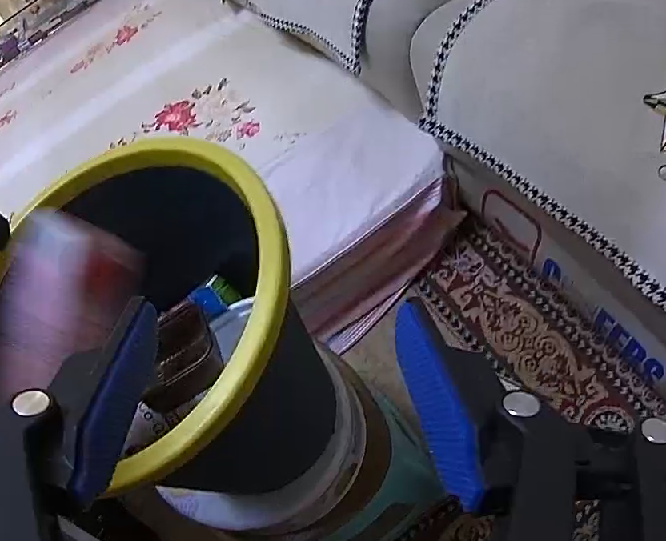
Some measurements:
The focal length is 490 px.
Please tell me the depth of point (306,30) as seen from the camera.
97.7 cm or so.

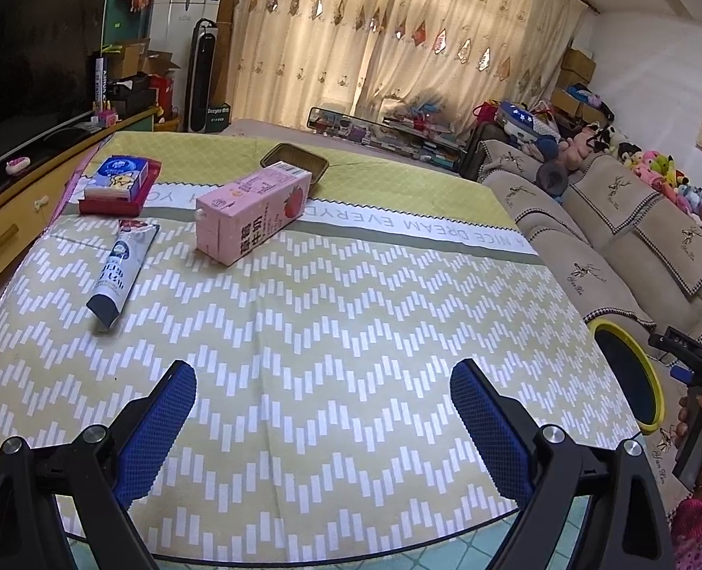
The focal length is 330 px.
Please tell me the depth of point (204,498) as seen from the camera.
12.9 cm or so.

